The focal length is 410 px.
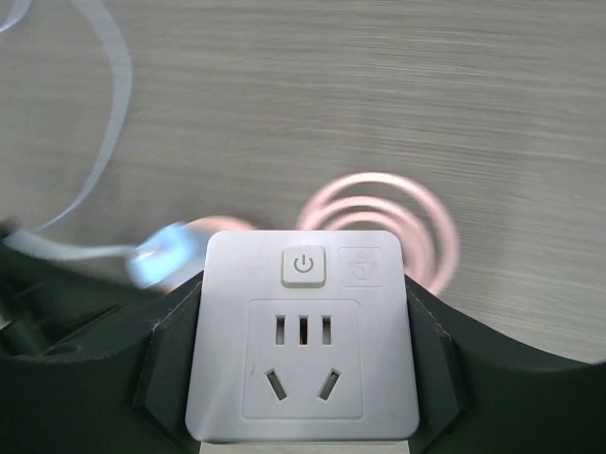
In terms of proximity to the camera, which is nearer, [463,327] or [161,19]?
[463,327]

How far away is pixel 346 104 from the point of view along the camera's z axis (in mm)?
312

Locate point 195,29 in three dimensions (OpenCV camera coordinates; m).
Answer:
(-0.092, -0.170, 0.350)

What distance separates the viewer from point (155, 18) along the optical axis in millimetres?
361

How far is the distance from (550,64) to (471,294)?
0.171m

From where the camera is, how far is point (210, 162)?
337mm

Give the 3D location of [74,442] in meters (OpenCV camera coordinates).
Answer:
(-0.035, 0.033, 0.061)

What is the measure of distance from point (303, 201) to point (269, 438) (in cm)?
22.8

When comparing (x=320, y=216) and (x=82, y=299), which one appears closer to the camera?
(x=82, y=299)

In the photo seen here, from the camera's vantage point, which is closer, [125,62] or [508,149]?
[508,149]

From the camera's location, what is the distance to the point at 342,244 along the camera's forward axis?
121 mm

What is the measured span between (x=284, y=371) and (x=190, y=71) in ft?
1.020

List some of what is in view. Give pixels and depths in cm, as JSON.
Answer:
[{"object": "white square adapter", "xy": [304, 339], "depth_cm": 11.1}]

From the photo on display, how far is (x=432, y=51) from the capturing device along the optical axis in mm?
298

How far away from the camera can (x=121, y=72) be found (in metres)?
0.366

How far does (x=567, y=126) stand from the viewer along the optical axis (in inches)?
10.69

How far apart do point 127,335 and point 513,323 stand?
10.36 inches

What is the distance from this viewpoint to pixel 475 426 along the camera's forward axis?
0.227 ft
